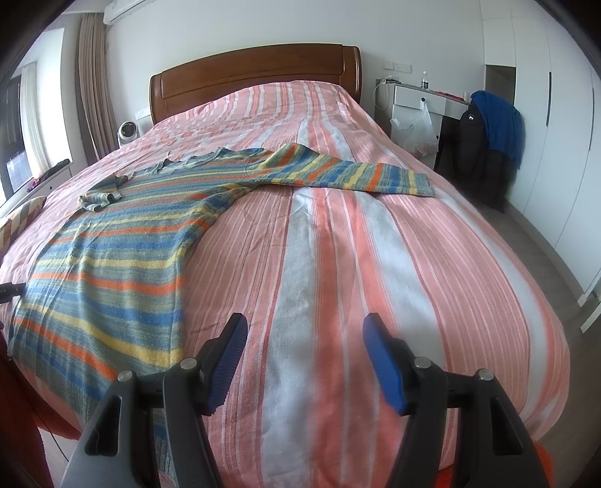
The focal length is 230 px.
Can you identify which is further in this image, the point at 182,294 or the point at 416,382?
the point at 182,294

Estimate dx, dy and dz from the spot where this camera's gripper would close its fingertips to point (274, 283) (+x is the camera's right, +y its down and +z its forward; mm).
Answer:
(-23, -17, 38)

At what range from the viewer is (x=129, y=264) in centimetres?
17.2

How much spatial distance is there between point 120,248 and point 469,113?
192.4cm

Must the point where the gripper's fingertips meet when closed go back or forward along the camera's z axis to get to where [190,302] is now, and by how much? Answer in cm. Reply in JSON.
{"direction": "forward", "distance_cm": 2.3}

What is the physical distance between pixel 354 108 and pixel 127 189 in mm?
1291

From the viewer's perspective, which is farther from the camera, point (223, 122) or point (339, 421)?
point (223, 122)

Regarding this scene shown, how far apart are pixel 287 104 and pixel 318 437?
4.959 feet

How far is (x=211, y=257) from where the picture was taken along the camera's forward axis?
18.9cm

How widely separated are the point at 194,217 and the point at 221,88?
178.7cm

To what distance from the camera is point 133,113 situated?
1.51m

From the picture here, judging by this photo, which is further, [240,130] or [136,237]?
[240,130]

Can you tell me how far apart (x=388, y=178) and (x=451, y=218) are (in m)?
0.12

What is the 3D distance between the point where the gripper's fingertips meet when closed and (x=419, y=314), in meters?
0.07

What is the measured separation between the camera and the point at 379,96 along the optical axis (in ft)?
4.63

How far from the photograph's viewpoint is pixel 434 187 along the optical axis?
0.953 ft

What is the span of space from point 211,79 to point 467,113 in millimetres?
1944

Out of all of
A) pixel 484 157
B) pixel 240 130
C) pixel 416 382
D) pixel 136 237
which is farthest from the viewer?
pixel 484 157

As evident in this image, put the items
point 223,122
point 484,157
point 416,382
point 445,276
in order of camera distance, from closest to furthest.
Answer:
point 416,382 → point 445,276 → point 223,122 → point 484,157

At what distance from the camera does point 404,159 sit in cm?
44.8

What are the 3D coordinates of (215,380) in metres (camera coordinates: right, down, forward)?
(-0.031, 0.043, 0.068)

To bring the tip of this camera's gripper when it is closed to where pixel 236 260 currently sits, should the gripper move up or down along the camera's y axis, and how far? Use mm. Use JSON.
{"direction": "up", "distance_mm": 34}

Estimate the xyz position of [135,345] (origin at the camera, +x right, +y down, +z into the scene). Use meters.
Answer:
(-0.115, 0.060, 0.118)

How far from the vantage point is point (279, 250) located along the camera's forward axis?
19.8 cm

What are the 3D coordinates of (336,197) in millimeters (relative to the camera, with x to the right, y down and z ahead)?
(39, -72, 269)

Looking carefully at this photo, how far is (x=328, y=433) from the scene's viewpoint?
89 mm

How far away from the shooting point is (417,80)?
1.34 metres
